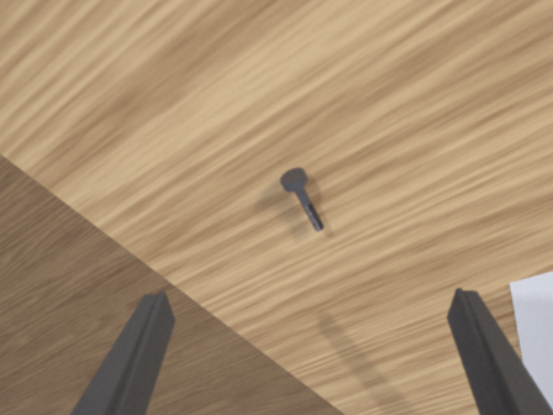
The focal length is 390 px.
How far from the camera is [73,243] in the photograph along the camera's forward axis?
1261 millimetres

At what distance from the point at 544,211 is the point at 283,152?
10.8cm

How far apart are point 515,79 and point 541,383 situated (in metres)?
0.204

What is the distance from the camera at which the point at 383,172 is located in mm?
141

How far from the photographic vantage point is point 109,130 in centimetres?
14.0

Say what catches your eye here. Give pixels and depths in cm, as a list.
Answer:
- bolt (296,183): 13.6 cm

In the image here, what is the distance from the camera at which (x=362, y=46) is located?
11.6cm

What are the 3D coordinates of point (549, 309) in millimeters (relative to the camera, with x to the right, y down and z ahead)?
(138, 51, 181)

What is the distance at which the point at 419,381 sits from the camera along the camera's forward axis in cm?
22.7

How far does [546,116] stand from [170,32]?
123mm

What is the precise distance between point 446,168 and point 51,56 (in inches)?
5.26

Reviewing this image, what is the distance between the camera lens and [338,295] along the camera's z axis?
0.184 meters

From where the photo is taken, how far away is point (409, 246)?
0.162m

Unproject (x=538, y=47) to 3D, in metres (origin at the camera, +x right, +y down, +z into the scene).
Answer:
(0.079, -0.048, 0.112)

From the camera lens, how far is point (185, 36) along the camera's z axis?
0.119 metres
